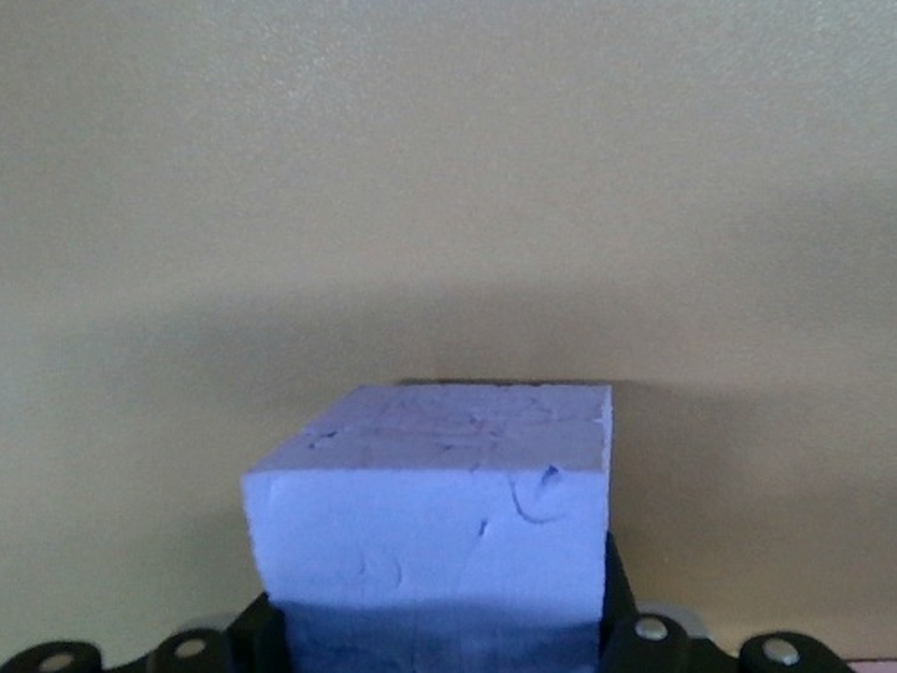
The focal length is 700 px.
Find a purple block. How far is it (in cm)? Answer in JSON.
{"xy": [431, 520], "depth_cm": 11.1}
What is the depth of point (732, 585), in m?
0.180
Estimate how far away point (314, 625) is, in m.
0.118
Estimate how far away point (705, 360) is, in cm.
16.8
